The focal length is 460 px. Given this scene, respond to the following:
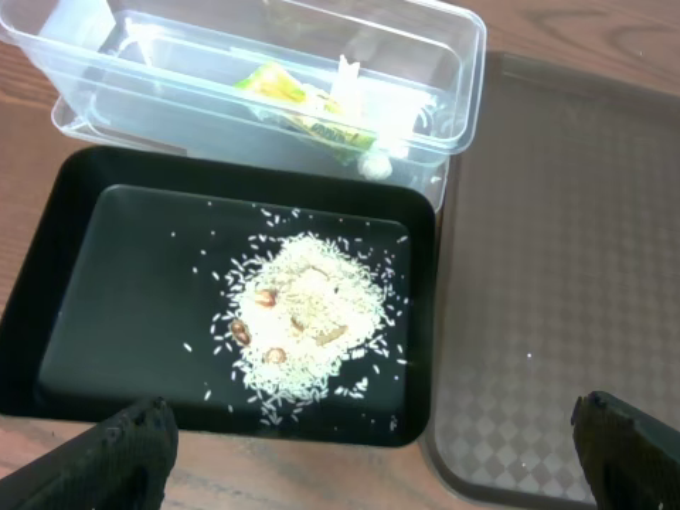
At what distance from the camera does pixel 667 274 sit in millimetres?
387

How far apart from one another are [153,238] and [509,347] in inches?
11.30

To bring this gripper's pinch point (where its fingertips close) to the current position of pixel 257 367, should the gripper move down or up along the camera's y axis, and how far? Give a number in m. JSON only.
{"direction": "down", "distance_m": 0.046}

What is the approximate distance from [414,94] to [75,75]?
0.27 meters

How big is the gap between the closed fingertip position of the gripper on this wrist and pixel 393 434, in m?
0.25

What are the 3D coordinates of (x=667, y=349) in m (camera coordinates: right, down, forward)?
(0.273, 0.078, 0.361)

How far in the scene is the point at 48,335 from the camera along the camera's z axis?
0.33m

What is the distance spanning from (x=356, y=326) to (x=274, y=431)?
0.09 meters

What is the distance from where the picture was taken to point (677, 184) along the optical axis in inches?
16.74

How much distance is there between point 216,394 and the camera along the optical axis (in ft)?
1.06

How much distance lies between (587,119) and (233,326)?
0.39 meters

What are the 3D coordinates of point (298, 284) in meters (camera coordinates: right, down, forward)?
(-0.030, 0.021, 0.344)

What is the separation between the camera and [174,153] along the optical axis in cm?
38.9

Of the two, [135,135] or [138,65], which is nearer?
[138,65]

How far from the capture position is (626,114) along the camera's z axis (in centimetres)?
45.3

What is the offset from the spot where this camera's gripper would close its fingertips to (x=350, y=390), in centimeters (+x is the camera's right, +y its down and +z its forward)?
(0.2, 6.3, 23.5)

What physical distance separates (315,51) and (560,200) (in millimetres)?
265

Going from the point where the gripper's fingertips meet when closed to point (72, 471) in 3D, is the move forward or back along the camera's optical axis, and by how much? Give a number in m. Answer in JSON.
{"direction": "back", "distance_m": 0.028}

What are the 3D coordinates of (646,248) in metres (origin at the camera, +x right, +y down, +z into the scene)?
(0.278, -0.006, 0.396)

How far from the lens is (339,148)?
327 millimetres

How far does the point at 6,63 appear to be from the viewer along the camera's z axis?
414 mm

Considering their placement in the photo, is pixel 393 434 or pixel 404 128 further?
pixel 404 128

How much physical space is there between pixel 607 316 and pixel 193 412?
1.083 ft

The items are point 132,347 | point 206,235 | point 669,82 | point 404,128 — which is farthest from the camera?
point 669,82

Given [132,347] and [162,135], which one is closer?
[132,347]

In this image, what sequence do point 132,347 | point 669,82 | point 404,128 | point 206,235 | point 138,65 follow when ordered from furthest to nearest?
point 669,82 > point 404,128 > point 206,235 > point 132,347 > point 138,65

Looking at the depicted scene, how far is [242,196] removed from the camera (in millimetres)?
374
